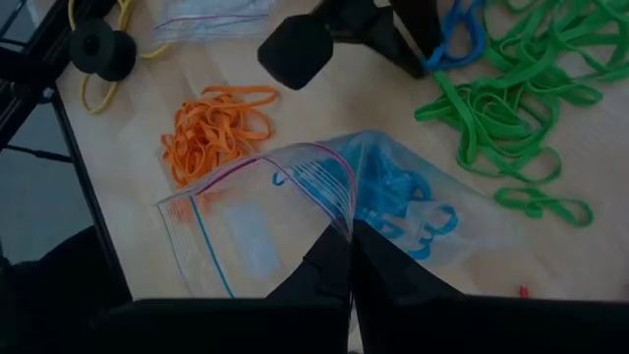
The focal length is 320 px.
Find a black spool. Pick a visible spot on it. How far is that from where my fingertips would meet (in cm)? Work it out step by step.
Where the fingertips would meet: pixel (346, 231), depth ≈ 10.9 cm
Black spool: pixel (103, 49), depth ≈ 38.2 cm
Ahead = object depth − fingertip depth = 38.2 − 10.9 = 27.3 cm
Right of the fingertips ≈ -26.7 cm
Down from the fingertips ≈ -17.3 cm
Distance = √(ahead² + right² + down²) = √(27.3² + (-26.7)² + (-17.3)²) = 41.9 cm
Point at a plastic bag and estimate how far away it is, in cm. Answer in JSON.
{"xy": [198, 21], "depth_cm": 35.8}
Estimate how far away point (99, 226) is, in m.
0.412
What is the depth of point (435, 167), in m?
0.248
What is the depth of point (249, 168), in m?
0.322
